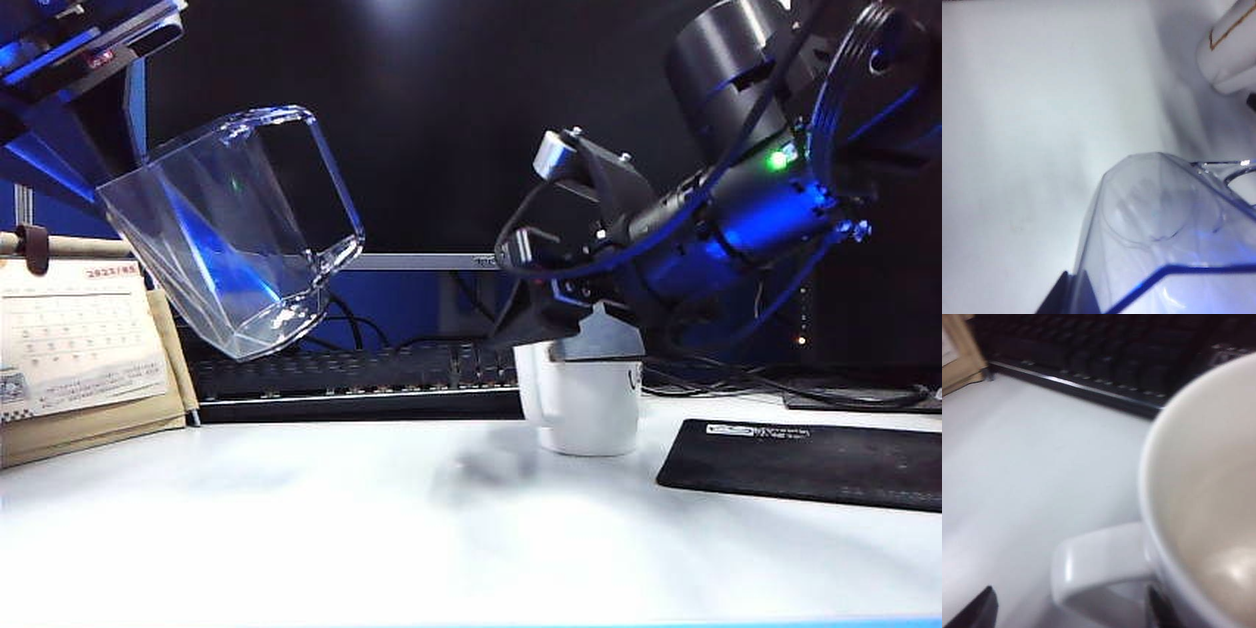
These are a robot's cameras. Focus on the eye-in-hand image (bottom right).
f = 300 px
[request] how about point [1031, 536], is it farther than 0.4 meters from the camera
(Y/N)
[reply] N.
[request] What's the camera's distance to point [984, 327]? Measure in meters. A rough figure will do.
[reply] 0.33
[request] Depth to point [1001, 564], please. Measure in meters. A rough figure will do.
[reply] 0.20
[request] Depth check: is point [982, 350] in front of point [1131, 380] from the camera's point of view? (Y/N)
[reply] N.
